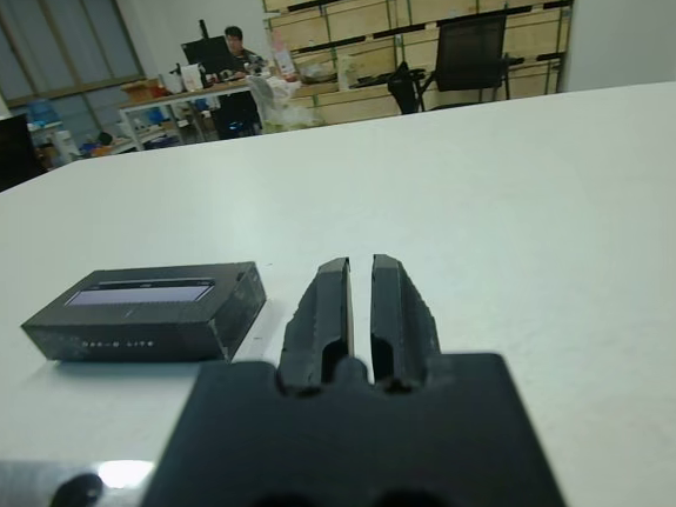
need distance the spot at pixel (x=155, y=35) to the spot at pixel (x=642, y=166)
I need it in m.

Approximately 5.23 meters

I'm trying to tell which is farther from the camera, the spot at pixel (x=642, y=166) or the spot at pixel (x=111, y=44).

The spot at pixel (x=111, y=44)

Is the gap between the camera and the spot at pixel (x=181, y=93) smaller than 7.9 meters? Return a boolean.

True

Estimate the true distance between the spot at pixel (x=111, y=44) and the spot at pixel (x=657, y=67). I need it in m.

Approximately 5.51 meters

What's the range from the camera to the spot at pixel (x=155, y=35) (m)?

Approximately 4.29 meters

Which of the two, the spot at pixel (x=67, y=188) or the spot at pixel (x=657, y=67), is further from the camera?

The spot at pixel (x=657, y=67)

Estimate depth: the spot at pixel (x=79, y=61). I need it in m.

Approximately 4.24 meters

How distant is the spot at pixel (x=181, y=93) from the spot at pixel (x=67, y=188) (m)?

Approximately 3.05 meters

